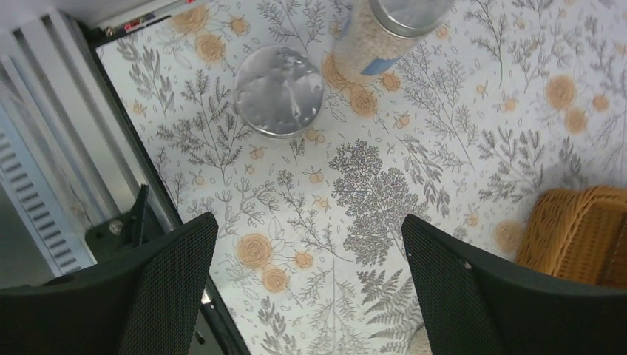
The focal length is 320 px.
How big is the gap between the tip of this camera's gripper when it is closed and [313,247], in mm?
216

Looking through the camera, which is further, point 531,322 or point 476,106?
point 476,106

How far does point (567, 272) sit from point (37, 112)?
2.033 feet

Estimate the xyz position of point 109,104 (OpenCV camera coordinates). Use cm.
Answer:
(-21.2, -7.8, 32.4)

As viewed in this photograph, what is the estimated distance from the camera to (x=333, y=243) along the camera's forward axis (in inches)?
14.19

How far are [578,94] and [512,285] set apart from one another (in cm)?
43.2

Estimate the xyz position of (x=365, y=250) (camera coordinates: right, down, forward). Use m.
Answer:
(0.058, 0.080, 0.365)

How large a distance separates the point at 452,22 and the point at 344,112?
0.527 feet

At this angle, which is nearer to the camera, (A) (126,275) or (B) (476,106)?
(A) (126,275)

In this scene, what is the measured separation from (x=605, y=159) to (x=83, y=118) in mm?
601

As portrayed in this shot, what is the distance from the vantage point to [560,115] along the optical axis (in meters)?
0.379

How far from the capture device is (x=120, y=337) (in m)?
0.075

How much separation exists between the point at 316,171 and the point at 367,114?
84 millimetres

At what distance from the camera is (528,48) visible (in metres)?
0.368

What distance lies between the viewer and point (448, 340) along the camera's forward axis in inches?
3.94

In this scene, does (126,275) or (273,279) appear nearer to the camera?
(126,275)

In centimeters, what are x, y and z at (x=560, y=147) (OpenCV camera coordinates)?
(29.9, -4.1, 38.2)

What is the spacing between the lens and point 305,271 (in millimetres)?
359

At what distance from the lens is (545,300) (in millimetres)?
59

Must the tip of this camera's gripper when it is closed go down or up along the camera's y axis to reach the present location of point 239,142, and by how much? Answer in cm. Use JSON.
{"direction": "up", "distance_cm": 6.0}

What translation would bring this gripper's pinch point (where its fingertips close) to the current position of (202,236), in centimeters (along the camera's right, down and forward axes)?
(-4.4, 0.4, -1.9)

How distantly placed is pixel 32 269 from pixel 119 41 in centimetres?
25.2

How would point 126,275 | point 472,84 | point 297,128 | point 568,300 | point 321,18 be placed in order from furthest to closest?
point 472,84, point 321,18, point 297,128, point 126,275, point 568,300

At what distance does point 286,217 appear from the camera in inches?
13.88

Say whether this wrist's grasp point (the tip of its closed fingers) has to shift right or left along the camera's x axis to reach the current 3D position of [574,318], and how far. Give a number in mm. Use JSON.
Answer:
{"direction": "right", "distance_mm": 45}

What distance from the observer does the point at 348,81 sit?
34.8cm

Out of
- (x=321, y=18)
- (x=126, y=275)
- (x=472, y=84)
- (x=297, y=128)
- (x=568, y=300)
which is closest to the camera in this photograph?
(x=568, y=300)
